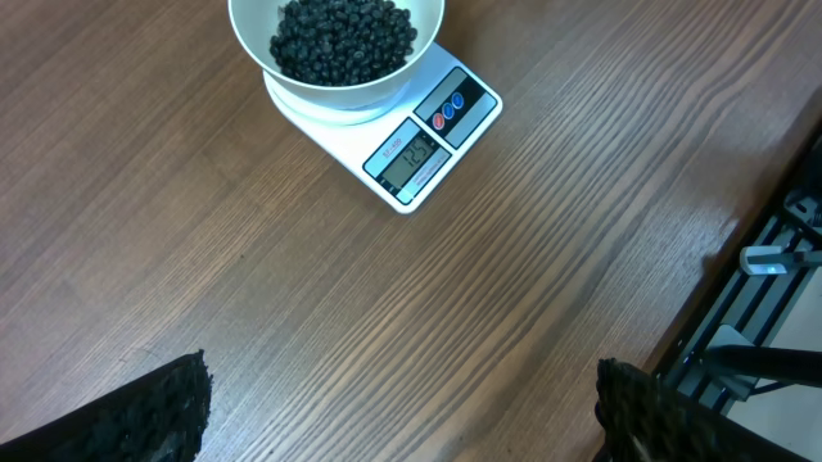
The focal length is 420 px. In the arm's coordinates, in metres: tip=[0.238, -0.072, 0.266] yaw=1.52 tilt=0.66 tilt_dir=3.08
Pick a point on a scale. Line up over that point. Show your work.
Scale: at (401, 140)
Where the gripper would land: (405, 333)
Error right in the image ≈ -0.007 m
Error up in the image ≈ 0.175 m
Image right, in the arm's axes = (cos(yaw), sin(yaw)) = (cos(1.52), sin(1.52)) = (0.051, 0.999)
Image up, in the arm's axes = (-sin(yaw), cos(yaw)) = (-0.999, 0.051)
Move = error right × image right + error up × image up = -0.007 × (0.051, 0.999) + 0.175 × (-0.999, 0.051) = (-0.175, 0.002) m
Goal = tip + move = (0.238, -0.072) + (-0.175, 0.002) = (0.063, -0.070) m
Distance to move = √((-0.175)² + 0.002²) = 0.175 m
Already lined up (within 0.02 m)? 0.175 ≥ 0.02, so no
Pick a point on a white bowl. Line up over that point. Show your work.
White bowl: at (347, 95)
Where the gripper would land: (405, 333)
Error right in the image ≈ -0.047 m
Error up in the image ≈ 0.180 m
Image right, in the arm's axes = (cos(yaw), sin(yaw)) = (cos(1.52), sin(1.52)) = (0.051, 0.999)
Image up, in the arm's axes = (-sin(yaw), cos(yaw)) = (-0.999, 0.051)
Move = error right × image right + error up × image up = -0.047 × (0.051, 0.999) + 0.180 × (-0.999, 0.051) = (-0.182, -0.038) m
Goal = tip + move = (0.238, -0.072) + (-0.182, -0.038) = (0.056, -0.110) m
Distance to move = √((-0.182)² + (-0.038)²) = 0.186 m
Already lined up (within 0.02 m)? 0.186 ≥ 0.02, so no
